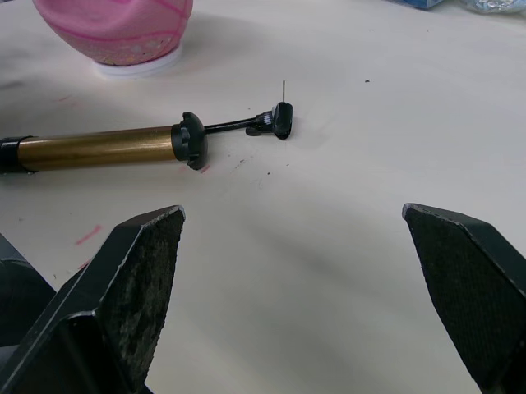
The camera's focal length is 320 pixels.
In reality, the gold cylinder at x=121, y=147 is 2.7 cm wide.
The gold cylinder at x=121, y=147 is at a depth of 25.9 cm.
